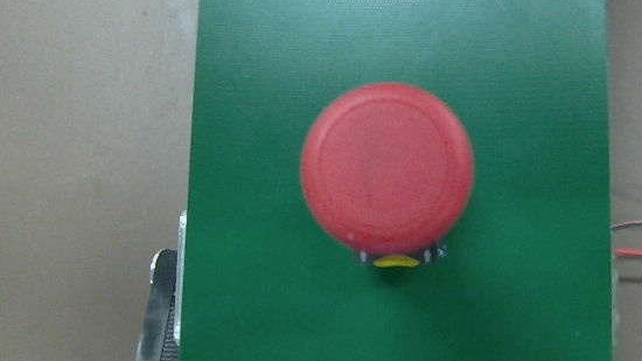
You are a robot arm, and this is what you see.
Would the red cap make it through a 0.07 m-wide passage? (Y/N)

Y.

